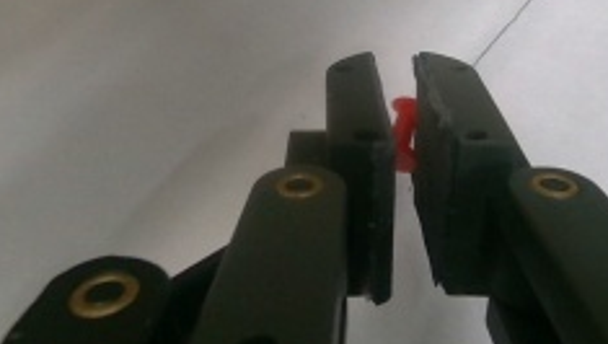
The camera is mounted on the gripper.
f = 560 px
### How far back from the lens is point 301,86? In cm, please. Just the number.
13.0

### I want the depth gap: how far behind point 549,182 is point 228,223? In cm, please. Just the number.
4.2

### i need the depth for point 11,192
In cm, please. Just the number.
12.3

